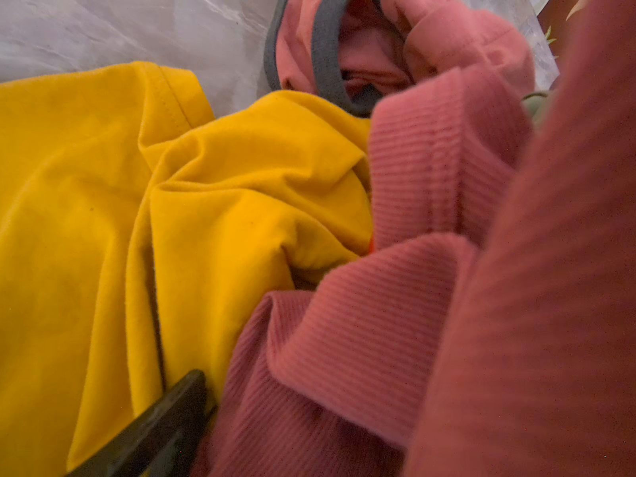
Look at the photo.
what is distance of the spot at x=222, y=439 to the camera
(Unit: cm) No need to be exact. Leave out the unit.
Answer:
8
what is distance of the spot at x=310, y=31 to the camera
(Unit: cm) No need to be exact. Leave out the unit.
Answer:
15
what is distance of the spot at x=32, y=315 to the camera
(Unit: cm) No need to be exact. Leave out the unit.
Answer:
11
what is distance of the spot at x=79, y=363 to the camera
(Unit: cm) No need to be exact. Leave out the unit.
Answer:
11
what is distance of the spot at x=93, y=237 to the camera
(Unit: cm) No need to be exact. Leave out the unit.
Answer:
12
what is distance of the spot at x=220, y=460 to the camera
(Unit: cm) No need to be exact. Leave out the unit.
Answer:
7
